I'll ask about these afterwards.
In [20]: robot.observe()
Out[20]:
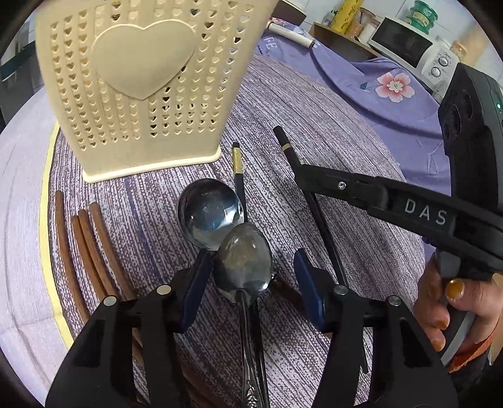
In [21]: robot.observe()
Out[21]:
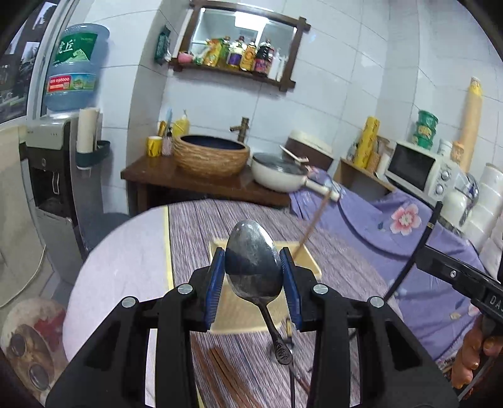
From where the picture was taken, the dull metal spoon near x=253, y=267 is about 4 inches away.
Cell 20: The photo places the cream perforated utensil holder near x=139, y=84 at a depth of 3 inches.
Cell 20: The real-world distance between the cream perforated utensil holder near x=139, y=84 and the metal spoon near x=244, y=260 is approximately 5 inches.
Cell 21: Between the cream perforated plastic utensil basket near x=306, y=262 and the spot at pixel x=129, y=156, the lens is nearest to the cream perforated plastic utensil basket near x=306, y=262.
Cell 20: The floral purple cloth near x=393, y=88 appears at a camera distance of 19 inches.
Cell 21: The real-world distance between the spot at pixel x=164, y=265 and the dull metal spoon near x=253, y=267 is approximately 13 inches.
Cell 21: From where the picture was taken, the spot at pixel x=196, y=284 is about 3 inches away.
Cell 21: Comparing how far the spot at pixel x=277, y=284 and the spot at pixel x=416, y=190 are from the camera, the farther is the spot at pixel x=416, y=190.
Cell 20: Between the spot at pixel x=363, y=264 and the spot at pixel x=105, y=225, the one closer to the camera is the spot at pixel x=105, y=225.
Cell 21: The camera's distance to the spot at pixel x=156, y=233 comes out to 17 inches.
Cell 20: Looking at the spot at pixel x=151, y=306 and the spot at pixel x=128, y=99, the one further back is the spot at pixel x=128, y=99.
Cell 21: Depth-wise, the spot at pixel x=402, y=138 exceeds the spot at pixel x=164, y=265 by 21 inches.
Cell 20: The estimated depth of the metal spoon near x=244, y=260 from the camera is 4 inches.
